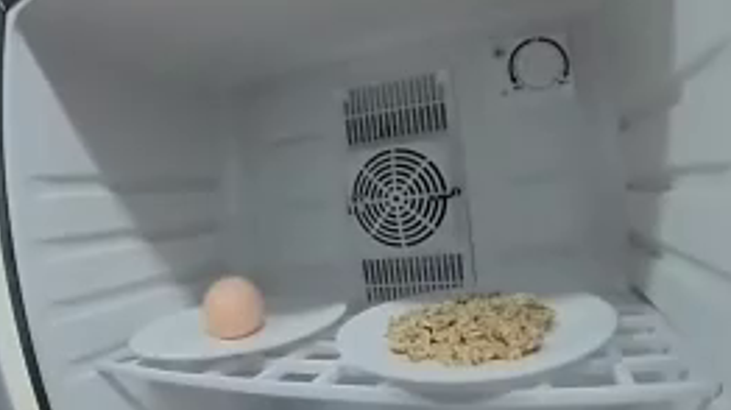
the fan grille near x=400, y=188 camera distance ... 34 centimeters.
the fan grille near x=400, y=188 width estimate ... 8 centimeters.
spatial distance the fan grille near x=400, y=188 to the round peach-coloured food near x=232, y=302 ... 16 centimeters.
